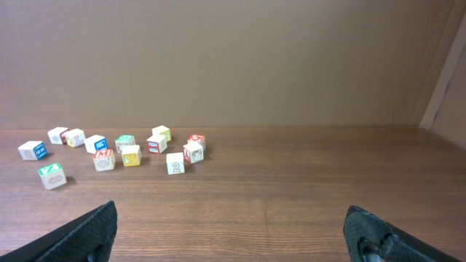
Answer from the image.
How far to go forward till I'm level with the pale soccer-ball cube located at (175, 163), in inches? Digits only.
11.6
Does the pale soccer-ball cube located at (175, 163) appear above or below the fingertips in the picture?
Above
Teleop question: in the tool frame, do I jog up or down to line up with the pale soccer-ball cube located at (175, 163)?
down
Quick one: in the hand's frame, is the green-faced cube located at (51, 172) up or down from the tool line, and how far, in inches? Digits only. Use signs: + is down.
6.2
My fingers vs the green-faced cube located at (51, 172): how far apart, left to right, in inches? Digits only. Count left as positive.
12.0
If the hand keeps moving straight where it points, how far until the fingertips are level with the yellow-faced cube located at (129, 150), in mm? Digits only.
330
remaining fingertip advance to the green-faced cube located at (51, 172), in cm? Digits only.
25.5
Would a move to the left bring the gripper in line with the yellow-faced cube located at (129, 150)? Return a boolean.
True
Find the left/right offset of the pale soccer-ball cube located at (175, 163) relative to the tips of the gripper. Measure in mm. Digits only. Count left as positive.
102
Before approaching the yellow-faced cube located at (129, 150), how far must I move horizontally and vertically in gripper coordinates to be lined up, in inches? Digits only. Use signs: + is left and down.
[7.9, 6.1]
